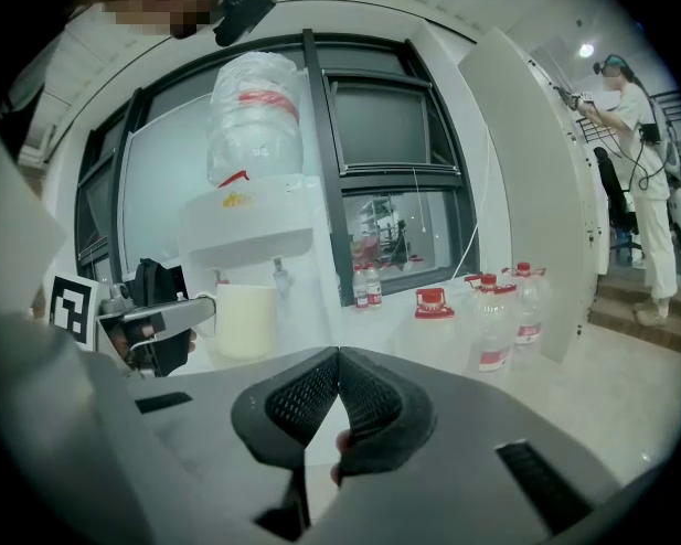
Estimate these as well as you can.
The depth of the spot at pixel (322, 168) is 79.9 cm.
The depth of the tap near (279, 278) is 27.7 cm.
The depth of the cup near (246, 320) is 19.3 cm.
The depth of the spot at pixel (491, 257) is 86.0 cm.
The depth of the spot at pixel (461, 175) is 90.9 cm.
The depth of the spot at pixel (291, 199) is 27.2 cm.
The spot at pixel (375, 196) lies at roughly 108.1 cm from the camera.
